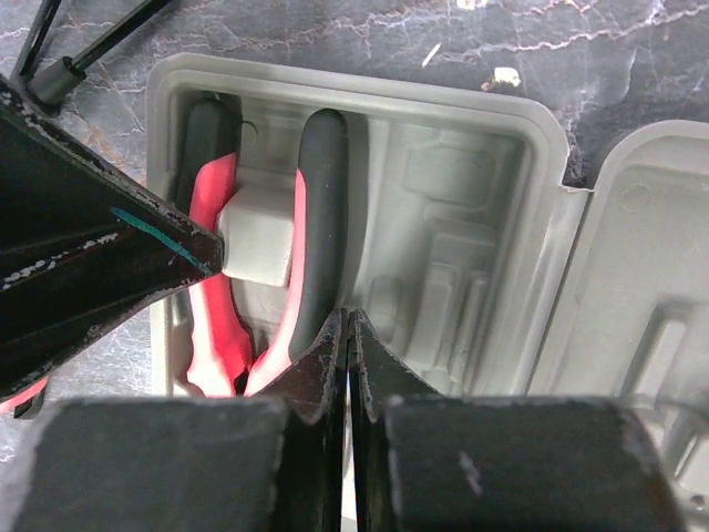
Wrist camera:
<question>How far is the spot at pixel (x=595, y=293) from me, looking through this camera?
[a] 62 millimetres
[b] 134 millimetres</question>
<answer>[b] 134 millimetres</answer>
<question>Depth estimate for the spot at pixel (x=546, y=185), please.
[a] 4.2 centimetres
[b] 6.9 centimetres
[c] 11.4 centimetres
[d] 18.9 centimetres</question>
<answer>[c] 11.4 centimetres</answer>
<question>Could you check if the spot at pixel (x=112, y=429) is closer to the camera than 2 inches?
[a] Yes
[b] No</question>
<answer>[a] Yes</answer>
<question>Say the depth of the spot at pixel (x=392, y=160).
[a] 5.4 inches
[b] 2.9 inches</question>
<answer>[a] 5.4 inches</answer>
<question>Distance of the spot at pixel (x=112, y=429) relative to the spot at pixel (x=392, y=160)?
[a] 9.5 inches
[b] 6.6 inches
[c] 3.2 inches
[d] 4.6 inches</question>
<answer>[d] 4.6 inches</answer>
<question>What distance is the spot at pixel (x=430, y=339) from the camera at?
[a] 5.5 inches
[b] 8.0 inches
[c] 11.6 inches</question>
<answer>[a] 5.5 inches</answer>
